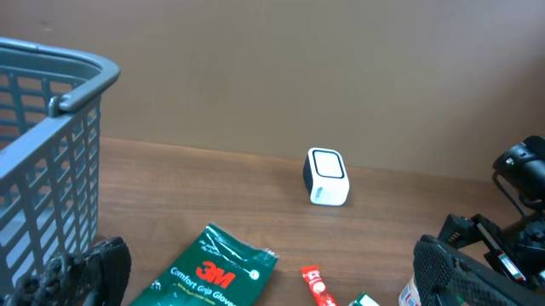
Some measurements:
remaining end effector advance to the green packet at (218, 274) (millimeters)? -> 215
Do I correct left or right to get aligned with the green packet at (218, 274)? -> left
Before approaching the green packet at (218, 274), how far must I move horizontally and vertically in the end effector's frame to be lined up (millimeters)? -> left: 81 / down: 268
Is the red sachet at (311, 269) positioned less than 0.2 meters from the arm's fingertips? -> no
